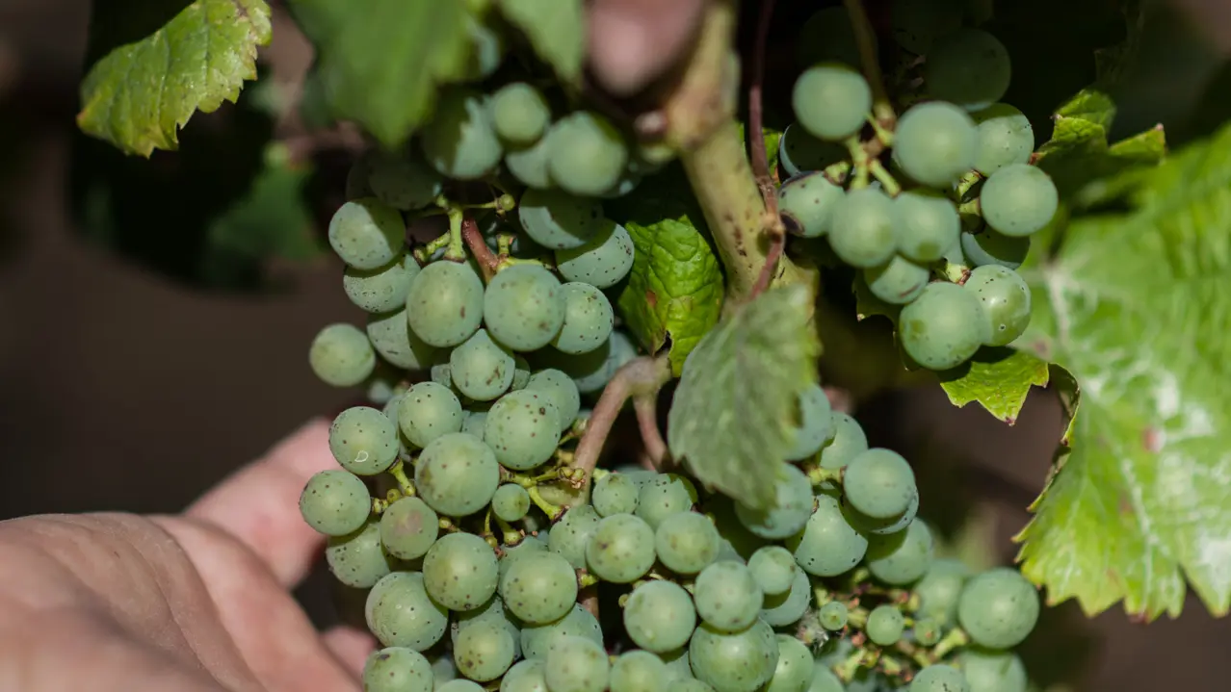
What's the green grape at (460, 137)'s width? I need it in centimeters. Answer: About 1.4 cm, judging by the image.
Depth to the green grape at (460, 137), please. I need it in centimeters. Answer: Roughly 25.0 cm.
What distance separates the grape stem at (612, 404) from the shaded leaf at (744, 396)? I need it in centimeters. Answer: About 3.4 cm.
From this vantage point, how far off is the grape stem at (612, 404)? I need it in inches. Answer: About 11.1 in.
